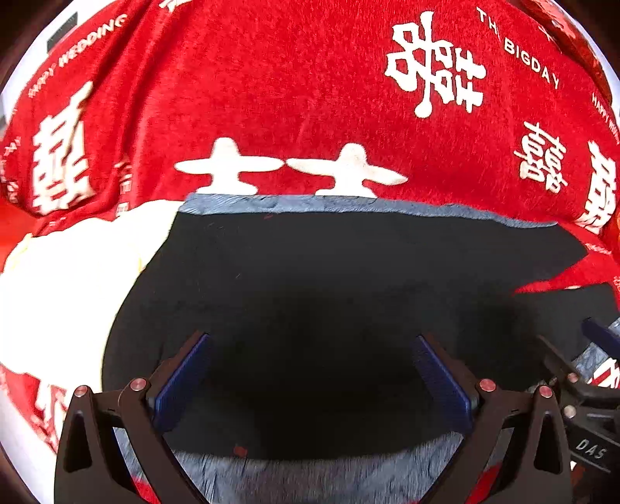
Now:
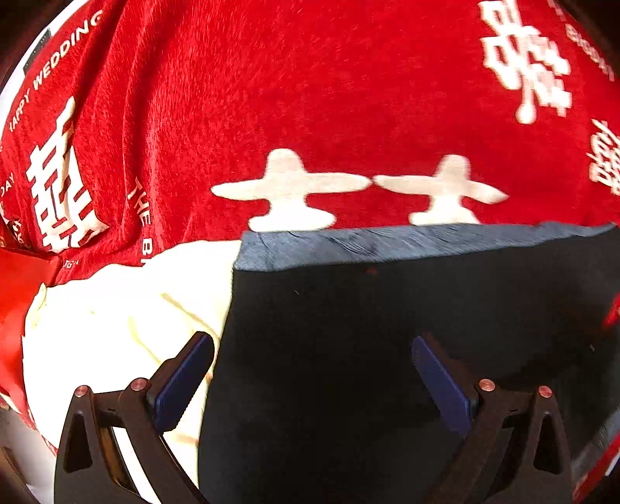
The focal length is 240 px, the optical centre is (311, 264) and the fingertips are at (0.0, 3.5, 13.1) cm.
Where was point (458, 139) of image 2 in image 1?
[356, 132]
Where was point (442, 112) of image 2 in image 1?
[342, 113]
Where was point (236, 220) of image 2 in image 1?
[188, 189]
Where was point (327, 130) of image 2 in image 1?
[256, 126]
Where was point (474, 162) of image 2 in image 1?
[371, 150]
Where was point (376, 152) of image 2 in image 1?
[290, 142]
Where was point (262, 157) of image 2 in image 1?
[211, 143]
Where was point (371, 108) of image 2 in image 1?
[288, 110]
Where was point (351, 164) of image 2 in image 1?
[271, 150]
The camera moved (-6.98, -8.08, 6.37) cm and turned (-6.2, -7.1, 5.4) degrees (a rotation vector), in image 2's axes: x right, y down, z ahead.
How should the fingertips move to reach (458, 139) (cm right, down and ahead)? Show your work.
Match in image 1: (356, 132)
Lens distortion: too large to triangulate
Depth ≈ 16.9 cm
Right of the camera ≈ 13.7 cm
Down from the camera ≈ -11.6 cm
From the fingertips = (right, down, depth) - fingertips = (13.7, -11.6, 16.9) - (0.0, 3.5, 13.1) = (13.7, -15.1, 3.8) cm
Between the fingers? no
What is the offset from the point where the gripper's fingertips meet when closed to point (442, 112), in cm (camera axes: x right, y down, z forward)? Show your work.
Match in image 1: (342, 113)
Lens distortion: too large to triangulate
Depth ≈ 15.6 cm
Right of the camera ≈ 11.6 cm
Down from the camera ≈ -13.4 cm
From the fingertips = (right, down, depth) - fingertips = (11.6, -13.4, 15.6) - (0.0, 3.5, 13.1) = (11.6, -16.9, 2.5) cm
Between the fingers? no
